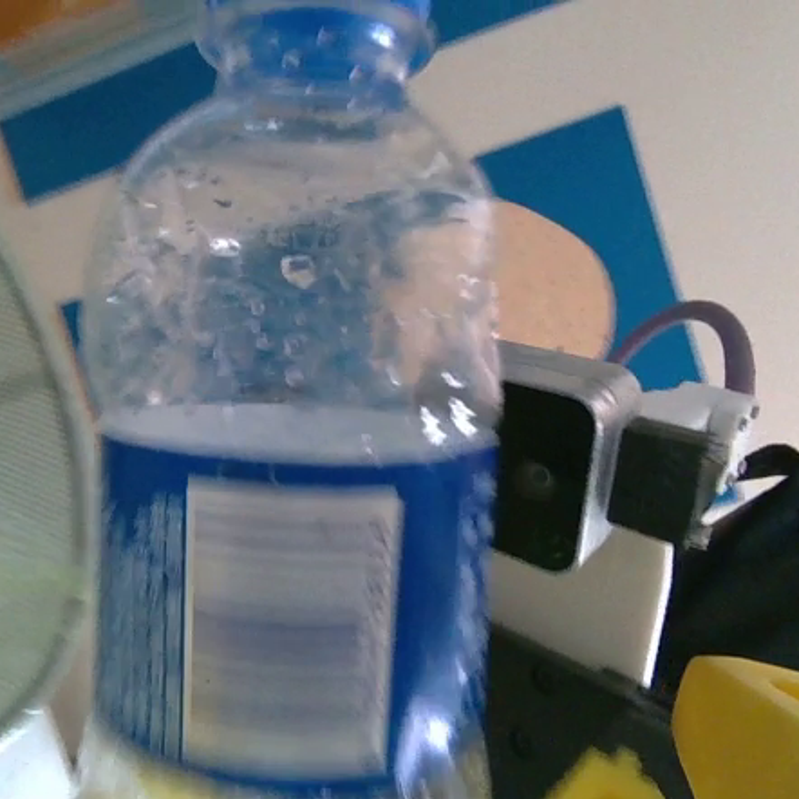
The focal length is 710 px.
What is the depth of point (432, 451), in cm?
8.4
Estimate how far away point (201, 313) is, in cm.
8.9
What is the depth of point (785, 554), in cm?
18.5
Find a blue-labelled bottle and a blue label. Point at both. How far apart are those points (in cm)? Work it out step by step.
Blue-labelled bottle: pixel (290, 311), depth ≈ 8.7 cm
Blue label: pixel (293, 610), depth ≈ 8.1 cm
Gap across the image ≈ 3.5 cm
Depth gap = 8.7 − 8.1 = 0.6 cm
Distance = √(gap across the image² + depth gap²) = √(3.5² + 0.6²) = 3.6 cm
